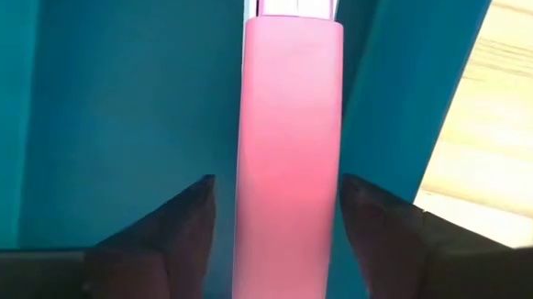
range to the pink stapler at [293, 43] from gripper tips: 2.0 inches
